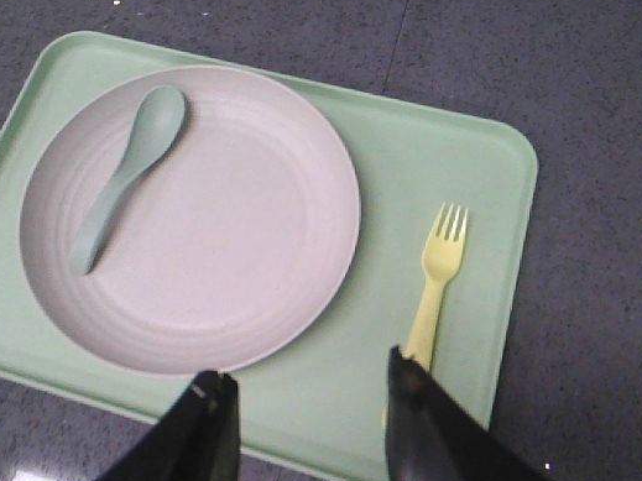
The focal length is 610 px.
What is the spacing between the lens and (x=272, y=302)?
0.401 m

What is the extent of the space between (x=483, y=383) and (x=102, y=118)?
31.4cm

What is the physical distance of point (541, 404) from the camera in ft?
1.246

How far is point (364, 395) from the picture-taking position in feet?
1.253

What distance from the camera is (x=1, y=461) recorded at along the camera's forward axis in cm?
37.3

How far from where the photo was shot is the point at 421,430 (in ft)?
0.291

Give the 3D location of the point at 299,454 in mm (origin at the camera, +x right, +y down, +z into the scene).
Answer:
(-13, 129, 366)

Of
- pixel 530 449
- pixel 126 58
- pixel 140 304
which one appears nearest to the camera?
pixel 530 449

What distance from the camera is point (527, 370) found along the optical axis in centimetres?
38.7

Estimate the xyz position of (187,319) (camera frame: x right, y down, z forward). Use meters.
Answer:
(-0.088, 0.052, 0.398)

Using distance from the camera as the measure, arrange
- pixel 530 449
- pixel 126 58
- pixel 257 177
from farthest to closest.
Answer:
1. pixel 126 58
2. pixel 257 177
3. pixel 530 449

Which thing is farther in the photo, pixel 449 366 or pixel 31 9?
pixel 31 9

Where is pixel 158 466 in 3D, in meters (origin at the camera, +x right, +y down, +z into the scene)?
(-0.021, 0.029, 0.078)

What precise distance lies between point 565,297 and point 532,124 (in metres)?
0.129

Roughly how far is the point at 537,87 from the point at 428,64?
3.19 inches

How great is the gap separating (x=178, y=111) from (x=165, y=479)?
1.271ft

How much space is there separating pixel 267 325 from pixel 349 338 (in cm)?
5.3

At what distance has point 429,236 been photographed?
415mm

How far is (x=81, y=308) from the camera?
1.282 ft

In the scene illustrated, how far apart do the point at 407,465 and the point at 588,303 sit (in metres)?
0.343

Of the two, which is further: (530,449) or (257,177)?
(257,177)

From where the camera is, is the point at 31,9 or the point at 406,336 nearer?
the point at 406,336

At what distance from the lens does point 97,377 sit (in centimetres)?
38.6
